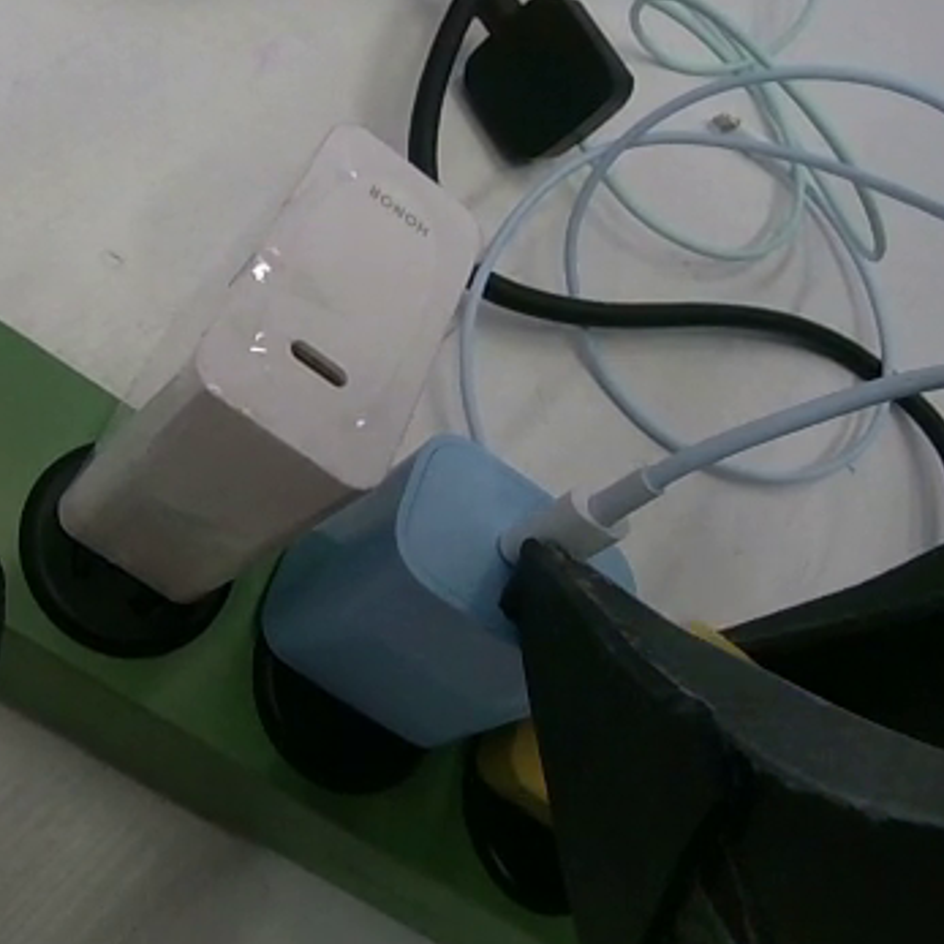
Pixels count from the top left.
Going sideways from the right border of the picture to the blue charger at (382,610), would the path cross the black plug's horizontal position? Format: JSON

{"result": "yes"}

Seen from the camera, would moving rightward make the gripper's sideways miss of the black plug worse? Format: JSON

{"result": "no"}

Does the black plug fail to be nearer the camera than the blue charger at (382,610)? Format: JSON

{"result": "yes"}

